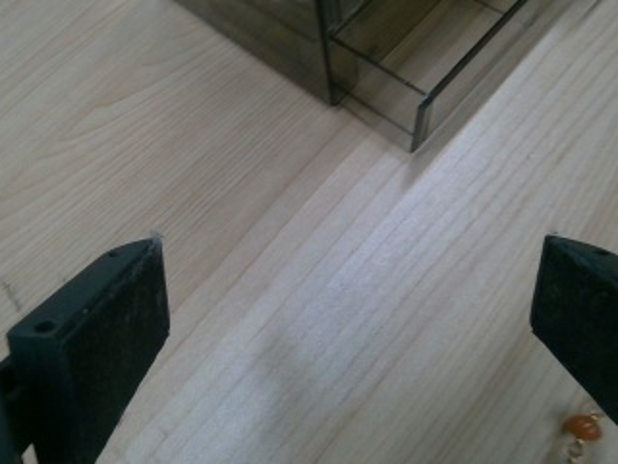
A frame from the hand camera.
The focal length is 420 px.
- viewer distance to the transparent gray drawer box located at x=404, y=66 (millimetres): 183
